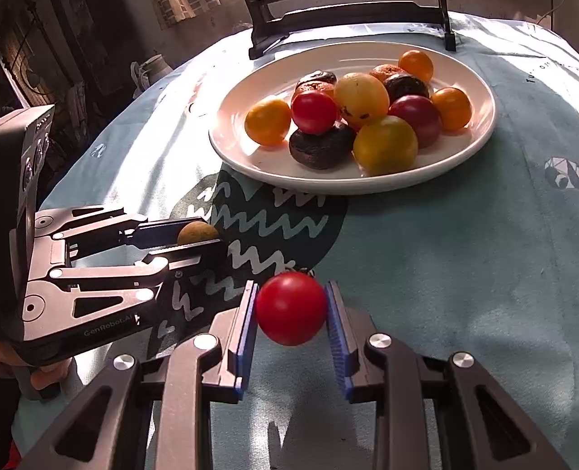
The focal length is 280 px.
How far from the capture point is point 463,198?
0.15 meters

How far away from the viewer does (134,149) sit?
0.33 m

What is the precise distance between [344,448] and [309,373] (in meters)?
0.04

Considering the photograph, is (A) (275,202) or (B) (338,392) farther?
(A) (275,202)

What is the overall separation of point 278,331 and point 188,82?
477mm

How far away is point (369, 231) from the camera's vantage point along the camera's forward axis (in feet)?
0.52

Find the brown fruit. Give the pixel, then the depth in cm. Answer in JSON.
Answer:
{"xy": [197, 232], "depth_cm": 17.7}

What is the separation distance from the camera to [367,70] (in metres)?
0.27

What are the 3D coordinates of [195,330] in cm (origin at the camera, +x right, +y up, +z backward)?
(-5.8, -5.9, -15.7)

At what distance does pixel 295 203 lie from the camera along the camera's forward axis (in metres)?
0.19

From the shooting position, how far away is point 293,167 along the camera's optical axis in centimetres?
20.4

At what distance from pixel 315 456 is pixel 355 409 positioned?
30 mm

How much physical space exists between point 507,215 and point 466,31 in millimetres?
432

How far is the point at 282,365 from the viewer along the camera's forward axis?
0.433 ft

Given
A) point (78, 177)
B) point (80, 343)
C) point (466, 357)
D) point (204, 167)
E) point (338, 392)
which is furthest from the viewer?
point (78, 177)

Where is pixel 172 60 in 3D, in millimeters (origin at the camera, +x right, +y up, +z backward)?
(-666, 968, -1235)

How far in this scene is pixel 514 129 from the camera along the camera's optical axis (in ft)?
0.52

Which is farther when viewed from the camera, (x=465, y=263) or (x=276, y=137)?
(x=276, y=137)

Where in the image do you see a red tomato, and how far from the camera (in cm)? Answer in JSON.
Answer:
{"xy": [292, 307], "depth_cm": 10.3}
